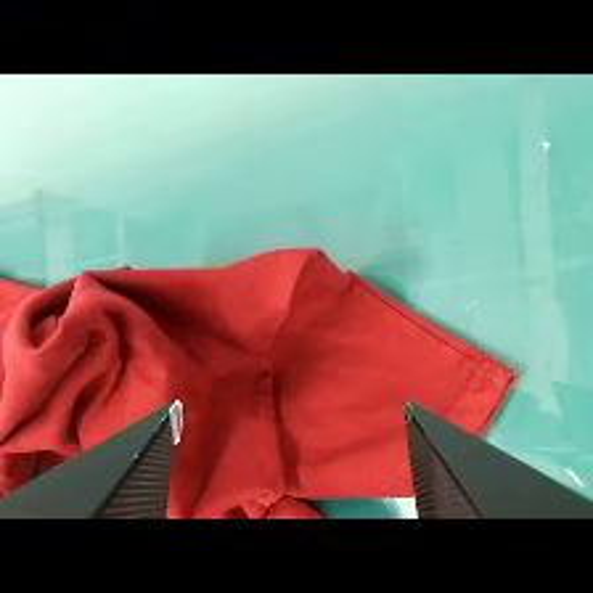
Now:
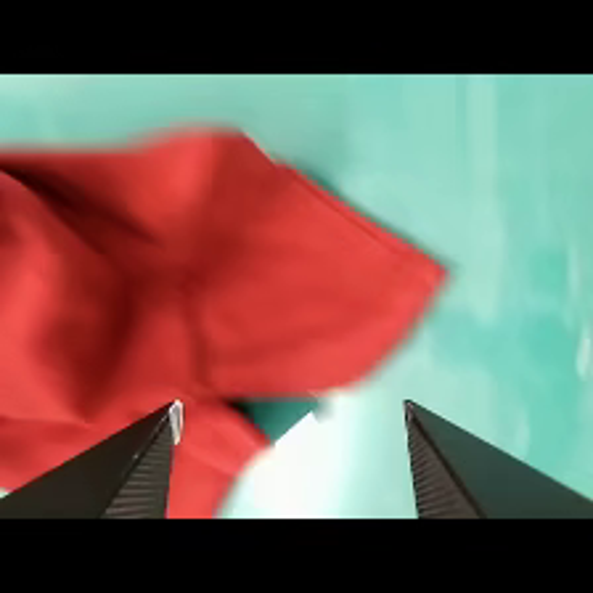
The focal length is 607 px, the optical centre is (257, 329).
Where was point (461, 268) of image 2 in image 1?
[534, 368]
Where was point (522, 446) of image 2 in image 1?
out of view
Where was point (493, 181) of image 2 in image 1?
[561, 286]
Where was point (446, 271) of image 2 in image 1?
[518, 370]
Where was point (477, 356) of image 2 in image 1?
[554, 454]
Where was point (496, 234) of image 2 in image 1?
[567, 336]
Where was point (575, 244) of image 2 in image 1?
out of view
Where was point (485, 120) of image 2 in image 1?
[550, 231]
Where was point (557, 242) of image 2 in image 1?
out of view
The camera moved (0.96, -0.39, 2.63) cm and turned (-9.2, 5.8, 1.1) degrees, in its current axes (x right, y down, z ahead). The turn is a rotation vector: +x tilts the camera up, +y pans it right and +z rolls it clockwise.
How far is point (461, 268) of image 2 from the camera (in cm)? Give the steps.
In image 1: (534, 368)
Lens distortion: small
With the camera's turn undone = (534, 368) rotated by (9.2, -5.8, -1.1) degrees = (463, 266)
Parallax in x = 463 − 461 = 2 px, too small to triangulate
Estimated depth ≈ 32.4 cm
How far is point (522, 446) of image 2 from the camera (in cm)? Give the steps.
In image 1: out of view, so can't triangulate
Estimated depth ≈ 32.2 cm
